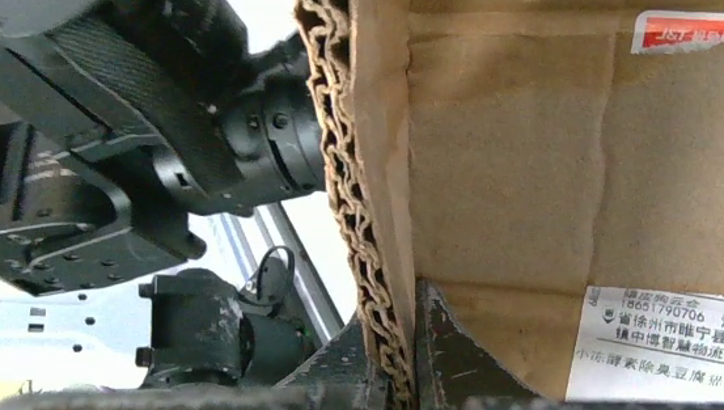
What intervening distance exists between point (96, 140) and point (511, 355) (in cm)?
14.7

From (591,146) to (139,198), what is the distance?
6.21 inches

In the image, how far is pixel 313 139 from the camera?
203 mm

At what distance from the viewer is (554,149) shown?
0.157m

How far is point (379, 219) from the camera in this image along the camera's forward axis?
0.316 ft

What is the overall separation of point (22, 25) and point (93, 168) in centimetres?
5.7

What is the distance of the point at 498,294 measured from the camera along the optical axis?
160 millimetres

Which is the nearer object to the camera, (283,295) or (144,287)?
(144,287)

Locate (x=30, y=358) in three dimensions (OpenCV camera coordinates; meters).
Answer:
(-0.200, 0.093, 0.354)

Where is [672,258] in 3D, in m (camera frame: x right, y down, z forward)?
(0.090, 0.015, 0.155)

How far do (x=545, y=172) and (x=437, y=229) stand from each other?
3.5cm

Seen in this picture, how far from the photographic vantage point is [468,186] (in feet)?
0.521

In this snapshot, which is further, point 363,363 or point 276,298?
point 276,298

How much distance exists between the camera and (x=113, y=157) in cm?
20.2

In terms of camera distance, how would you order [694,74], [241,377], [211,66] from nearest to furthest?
1. [694,74]
2. [211,66]
3. [241,377]

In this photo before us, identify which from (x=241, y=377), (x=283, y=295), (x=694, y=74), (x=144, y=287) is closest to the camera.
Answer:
(x=694, y=74)

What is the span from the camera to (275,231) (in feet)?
1.904

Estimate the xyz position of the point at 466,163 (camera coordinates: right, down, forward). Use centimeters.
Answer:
(3.0, -1.2, 15.9)

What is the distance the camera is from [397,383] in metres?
0.095

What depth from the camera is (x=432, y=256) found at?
0.516ft

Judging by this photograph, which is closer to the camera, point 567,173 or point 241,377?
point 567,173

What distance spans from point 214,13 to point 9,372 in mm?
286

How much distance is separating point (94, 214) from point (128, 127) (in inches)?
1.80
